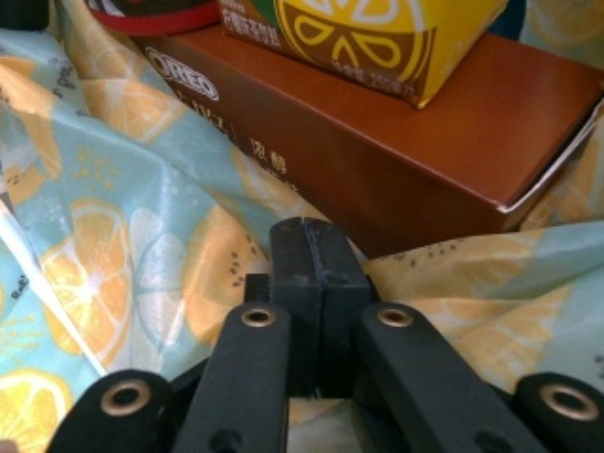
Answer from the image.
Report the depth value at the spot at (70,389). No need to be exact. 10cm
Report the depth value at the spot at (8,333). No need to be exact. 12cm
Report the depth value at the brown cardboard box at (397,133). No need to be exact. 9cm
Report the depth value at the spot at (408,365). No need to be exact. 6cm
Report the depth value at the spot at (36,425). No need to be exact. 10cm
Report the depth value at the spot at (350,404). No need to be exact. 8cm
